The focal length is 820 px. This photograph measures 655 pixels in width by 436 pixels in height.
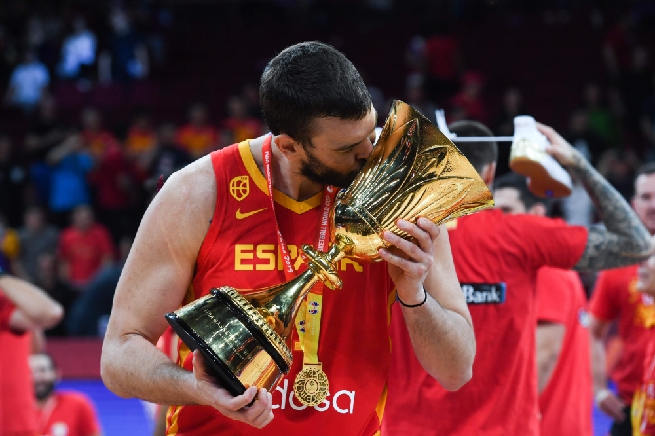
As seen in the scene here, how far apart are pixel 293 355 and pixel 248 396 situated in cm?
45

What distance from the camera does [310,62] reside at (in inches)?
84.0

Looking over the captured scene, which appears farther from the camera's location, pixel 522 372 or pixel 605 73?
pixel 605 73

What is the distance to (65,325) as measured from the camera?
9.60 meters

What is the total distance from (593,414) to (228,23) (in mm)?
11615

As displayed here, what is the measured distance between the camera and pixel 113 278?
889cm

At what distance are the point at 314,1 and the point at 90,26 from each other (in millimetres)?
4394

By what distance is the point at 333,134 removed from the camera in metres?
2.13

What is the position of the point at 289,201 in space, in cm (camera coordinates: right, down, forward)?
(-11, -5, 236)

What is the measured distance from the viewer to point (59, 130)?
42.3 ft

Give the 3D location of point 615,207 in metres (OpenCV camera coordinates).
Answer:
(1.23, -0.04, 3.52)

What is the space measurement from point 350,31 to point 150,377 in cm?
1470

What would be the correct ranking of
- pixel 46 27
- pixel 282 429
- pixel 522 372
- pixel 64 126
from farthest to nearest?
pixel 46 27, pixel 64 126, pixel 522 372, pixel 282 429

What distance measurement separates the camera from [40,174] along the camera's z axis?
12.6m

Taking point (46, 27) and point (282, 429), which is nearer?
point (282, 429)

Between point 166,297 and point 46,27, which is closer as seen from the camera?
point 166,297

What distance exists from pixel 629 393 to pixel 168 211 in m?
3.73

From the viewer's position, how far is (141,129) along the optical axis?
42.0 ft

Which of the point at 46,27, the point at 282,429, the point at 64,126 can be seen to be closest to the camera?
the point at 282,429

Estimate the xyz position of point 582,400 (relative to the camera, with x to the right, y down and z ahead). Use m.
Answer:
(1.48, 1.06, 4.78)

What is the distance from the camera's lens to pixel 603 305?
17.0 ft

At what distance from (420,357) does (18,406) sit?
3030 millimetres

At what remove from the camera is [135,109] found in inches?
563
